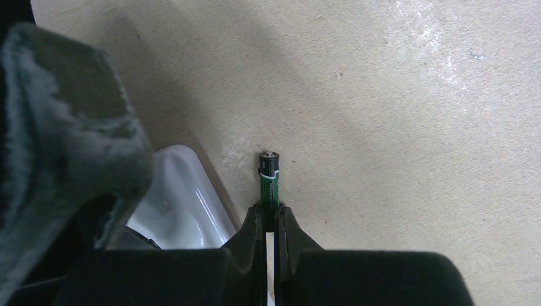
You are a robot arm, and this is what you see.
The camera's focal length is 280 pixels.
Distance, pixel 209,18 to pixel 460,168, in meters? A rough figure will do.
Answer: 0.14 m.
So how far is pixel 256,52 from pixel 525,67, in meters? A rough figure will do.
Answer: 0.12 m.
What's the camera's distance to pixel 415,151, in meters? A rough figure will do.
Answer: 0.14 m.
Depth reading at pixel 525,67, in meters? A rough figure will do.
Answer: 0.12 m.
